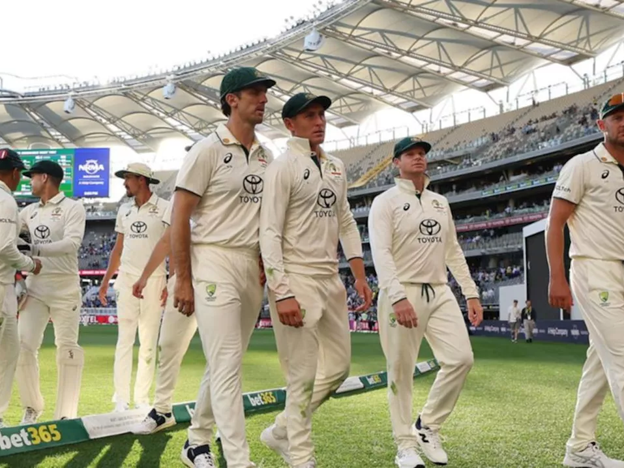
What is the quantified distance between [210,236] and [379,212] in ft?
5.54

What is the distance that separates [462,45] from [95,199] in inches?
1693

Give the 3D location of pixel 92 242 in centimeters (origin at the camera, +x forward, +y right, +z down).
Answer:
(6776, -1953, 72)

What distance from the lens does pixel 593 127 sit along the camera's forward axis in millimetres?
42587

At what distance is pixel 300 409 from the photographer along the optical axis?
15.9 feet

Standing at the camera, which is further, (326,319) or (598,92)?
(598,92)

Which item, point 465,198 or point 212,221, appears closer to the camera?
point 212,221

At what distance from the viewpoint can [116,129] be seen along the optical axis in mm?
62485

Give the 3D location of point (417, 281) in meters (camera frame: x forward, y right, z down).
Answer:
(5.90, 0.81, 0.36)

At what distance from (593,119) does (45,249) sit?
42.3 metres

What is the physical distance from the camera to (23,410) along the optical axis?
7.64m

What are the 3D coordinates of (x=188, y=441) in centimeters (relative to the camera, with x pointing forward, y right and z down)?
(505, -81, 137)

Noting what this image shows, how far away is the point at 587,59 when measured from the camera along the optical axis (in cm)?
4655

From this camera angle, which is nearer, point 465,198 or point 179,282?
point 179,282

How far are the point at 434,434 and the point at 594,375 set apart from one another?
4.00 ft

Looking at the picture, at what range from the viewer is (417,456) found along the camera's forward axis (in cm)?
523

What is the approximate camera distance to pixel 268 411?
791cm

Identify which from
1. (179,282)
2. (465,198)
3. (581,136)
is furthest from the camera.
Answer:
(465,198)

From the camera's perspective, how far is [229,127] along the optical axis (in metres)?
4.89

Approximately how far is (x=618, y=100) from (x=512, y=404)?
4579mm

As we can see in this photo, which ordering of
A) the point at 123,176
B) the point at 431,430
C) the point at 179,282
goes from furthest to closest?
the point at 123,176, the point at 431,430, the point at 179,282

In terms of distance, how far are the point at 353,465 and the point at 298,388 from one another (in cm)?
88

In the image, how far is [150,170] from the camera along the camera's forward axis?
318 inches
